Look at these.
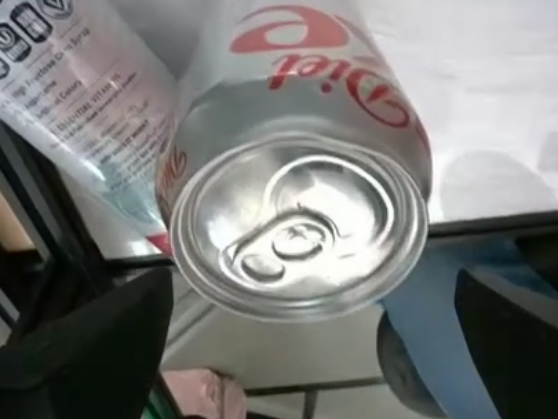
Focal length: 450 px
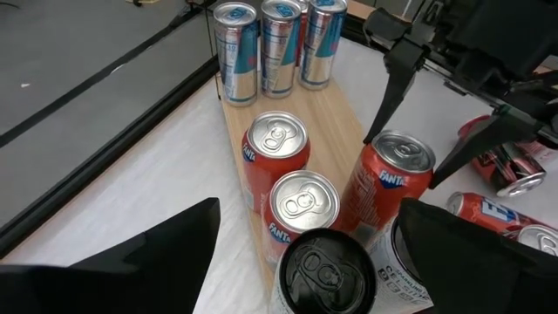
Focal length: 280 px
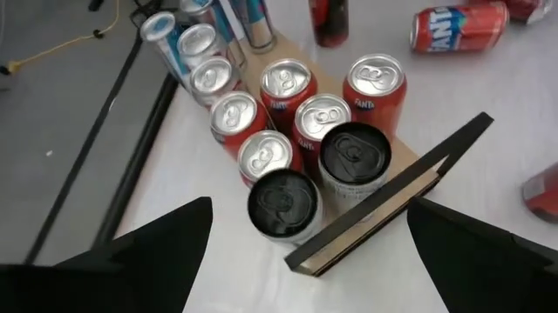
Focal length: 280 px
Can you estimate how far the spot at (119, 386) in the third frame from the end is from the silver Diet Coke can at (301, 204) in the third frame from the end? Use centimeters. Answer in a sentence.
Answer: My estimate is 4.6 centimeters.
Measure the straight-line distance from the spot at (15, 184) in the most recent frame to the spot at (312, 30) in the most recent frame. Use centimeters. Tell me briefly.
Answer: About 206.9 centimeters.
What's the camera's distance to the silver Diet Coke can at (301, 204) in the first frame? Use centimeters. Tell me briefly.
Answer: Somewhere near 8.5 centimeters.
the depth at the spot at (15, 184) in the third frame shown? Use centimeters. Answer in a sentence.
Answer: It's 169.5 centimeters away.
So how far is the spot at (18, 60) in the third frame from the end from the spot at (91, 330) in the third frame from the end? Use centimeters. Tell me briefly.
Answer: Best guess: 10.3 centimeters.
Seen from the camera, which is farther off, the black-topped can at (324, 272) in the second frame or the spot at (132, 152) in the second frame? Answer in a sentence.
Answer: The spot at (132, 152) in the second frame is deeper.
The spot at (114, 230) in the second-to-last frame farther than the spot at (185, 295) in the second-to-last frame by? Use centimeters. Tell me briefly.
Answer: Around 27.6 centimeters deeper.
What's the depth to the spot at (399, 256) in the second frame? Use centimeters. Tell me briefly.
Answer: About 16.4 centimeters.
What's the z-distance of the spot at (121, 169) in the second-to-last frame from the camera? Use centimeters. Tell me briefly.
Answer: Depth: 40.5 centimeters.
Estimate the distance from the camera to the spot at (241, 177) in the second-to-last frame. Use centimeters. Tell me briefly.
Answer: Around 36.3 centimeters.
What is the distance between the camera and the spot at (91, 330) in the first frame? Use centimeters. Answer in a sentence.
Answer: That's 7.1 centimeters.
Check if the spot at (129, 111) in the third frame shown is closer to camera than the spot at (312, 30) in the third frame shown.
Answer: no
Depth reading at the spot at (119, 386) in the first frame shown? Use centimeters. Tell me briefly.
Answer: Maybe 7.8 centimeters.
